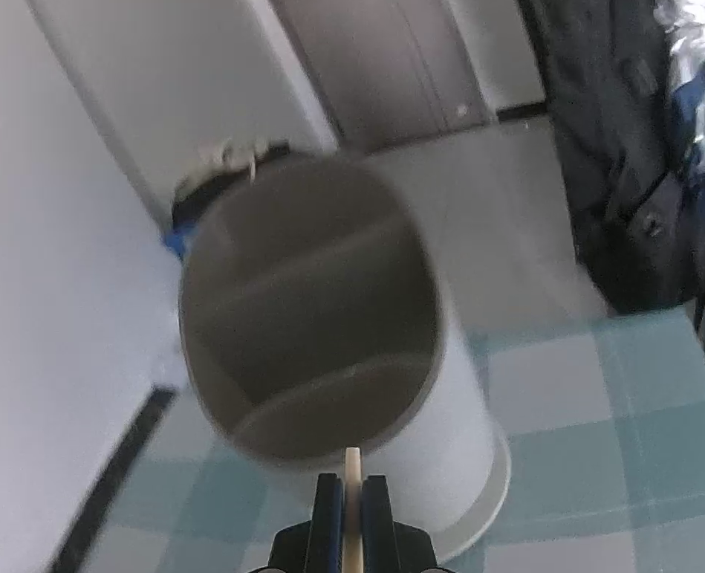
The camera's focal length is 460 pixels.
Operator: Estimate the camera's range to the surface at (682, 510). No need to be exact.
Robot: Approximately 153 mm
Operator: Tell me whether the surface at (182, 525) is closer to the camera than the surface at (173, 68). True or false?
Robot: True
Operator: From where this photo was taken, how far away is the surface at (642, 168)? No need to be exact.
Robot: Approximately 330 mm
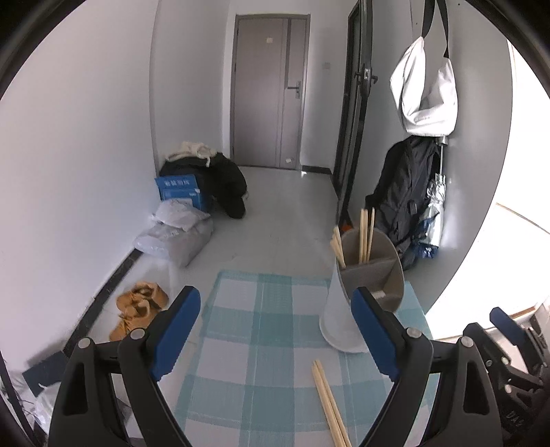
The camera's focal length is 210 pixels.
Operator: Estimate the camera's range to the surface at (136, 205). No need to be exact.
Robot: Approximately 991 mm
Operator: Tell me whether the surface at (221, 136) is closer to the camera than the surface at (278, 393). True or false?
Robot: False
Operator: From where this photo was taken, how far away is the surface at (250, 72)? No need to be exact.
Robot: Approximately 1873 mm
